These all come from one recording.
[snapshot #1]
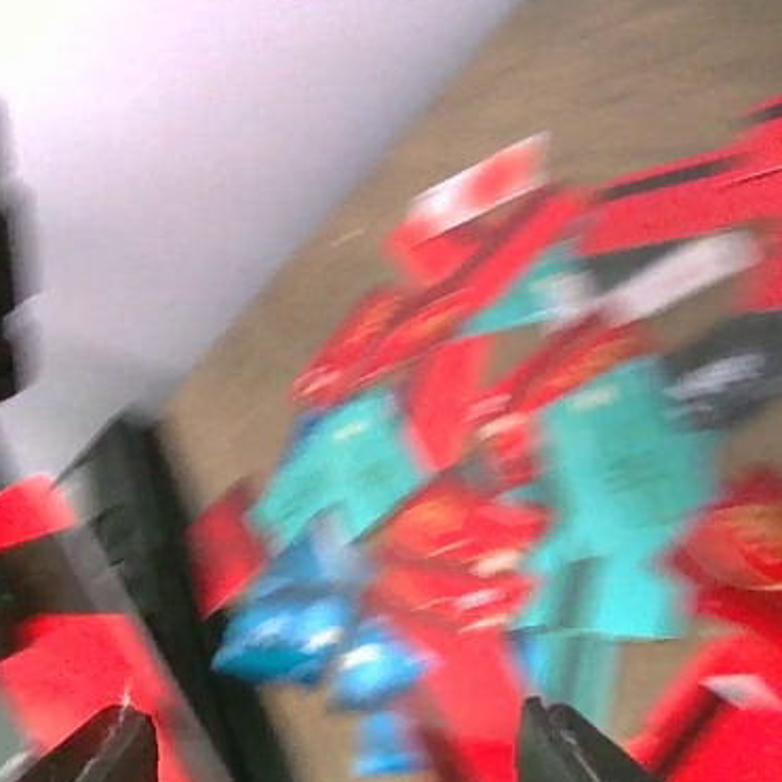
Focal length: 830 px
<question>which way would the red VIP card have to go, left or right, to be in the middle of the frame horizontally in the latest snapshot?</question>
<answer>Right</answer>
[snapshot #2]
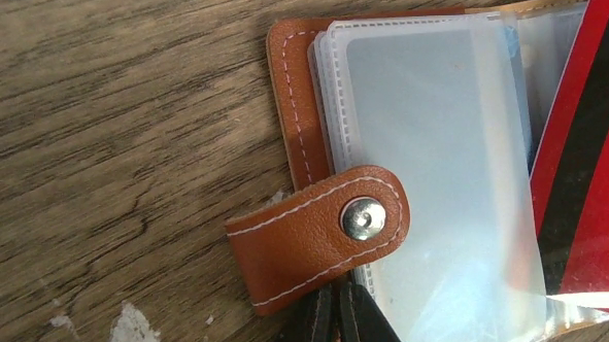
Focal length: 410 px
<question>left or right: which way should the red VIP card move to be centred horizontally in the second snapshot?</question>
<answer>Left</answer>
